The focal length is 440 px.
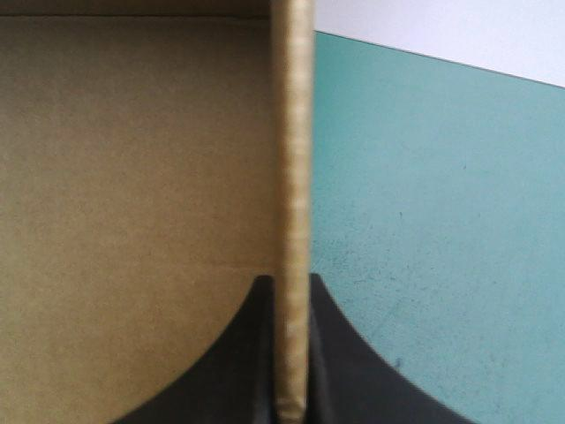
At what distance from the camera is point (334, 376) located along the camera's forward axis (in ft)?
0.238

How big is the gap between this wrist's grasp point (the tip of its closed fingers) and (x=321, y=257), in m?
0.322

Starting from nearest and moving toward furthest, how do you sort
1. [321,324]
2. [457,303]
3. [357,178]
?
[321,324] < [457,303] < [357,178]

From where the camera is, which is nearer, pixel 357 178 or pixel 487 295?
pixel 487 295

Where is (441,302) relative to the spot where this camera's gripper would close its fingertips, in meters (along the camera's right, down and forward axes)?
(0.148, 0.072, 0.289)

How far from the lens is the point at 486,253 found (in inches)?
16.80

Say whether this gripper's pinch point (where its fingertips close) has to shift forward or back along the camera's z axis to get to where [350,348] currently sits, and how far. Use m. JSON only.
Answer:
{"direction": "back", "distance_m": 0.040}

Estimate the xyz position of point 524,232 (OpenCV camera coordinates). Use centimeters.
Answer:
(23.9, 4.1, 43.3)

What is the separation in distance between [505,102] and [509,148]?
6.1 cm

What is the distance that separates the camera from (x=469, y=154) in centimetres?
47.6

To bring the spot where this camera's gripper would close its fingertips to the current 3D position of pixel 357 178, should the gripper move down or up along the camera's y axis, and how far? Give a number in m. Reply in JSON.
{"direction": "up", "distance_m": 0.046}

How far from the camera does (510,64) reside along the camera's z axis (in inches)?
20.48

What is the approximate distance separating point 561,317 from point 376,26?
0.387 m

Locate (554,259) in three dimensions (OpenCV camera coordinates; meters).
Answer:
(0.259, 0.065, 0.419)

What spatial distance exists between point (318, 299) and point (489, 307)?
36.0 cm

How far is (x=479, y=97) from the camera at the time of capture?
50.7 centimetres

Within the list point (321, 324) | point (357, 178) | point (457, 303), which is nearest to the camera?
point (321, 324)

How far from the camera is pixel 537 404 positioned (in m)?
0.368

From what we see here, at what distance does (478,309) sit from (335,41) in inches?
14.17

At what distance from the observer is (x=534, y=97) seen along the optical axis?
19.71 inches

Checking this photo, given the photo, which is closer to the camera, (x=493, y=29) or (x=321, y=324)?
(x=321, y=324)

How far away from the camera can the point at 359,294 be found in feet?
1.382

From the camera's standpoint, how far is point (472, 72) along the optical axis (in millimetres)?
523

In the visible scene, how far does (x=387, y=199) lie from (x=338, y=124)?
10.8 centimetres

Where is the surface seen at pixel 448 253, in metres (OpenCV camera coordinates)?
(0.164, 0.061, 0.430)
